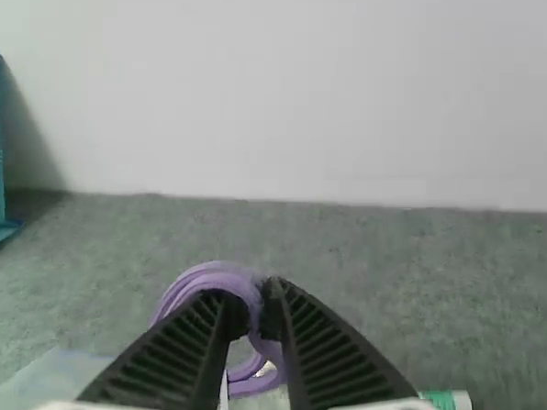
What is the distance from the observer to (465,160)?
48.2 cm

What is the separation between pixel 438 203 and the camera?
52.7 cm

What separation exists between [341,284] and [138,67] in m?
0.35

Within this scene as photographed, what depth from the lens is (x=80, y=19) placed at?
49.4 centimetres

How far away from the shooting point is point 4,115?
23.44 inches

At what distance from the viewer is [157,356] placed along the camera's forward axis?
9.1 cm

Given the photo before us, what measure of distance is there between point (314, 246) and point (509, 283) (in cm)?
21.0

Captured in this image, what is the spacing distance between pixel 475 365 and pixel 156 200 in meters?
0.45

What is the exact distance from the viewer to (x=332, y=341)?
95mm

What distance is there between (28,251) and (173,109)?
0.26 m

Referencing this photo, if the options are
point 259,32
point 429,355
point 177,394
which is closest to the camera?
point 177,394

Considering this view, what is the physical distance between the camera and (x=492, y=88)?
1.405 feet

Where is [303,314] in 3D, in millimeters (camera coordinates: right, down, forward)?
(8, 29, 108)

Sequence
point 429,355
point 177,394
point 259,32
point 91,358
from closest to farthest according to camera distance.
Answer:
point 177,394, point 429,355, point 91,358, point 259,32

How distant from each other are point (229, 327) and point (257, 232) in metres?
0.41

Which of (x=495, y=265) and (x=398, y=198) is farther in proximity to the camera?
(x=398, y=198)

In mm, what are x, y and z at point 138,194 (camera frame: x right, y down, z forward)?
(-198, -15, 616)

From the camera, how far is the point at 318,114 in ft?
1.61

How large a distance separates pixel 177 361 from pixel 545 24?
0.46m

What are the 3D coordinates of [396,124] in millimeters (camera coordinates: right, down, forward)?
(141, -93, 475)

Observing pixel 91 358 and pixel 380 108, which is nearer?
pixel 91 358

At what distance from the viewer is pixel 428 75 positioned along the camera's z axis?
0.44 metres
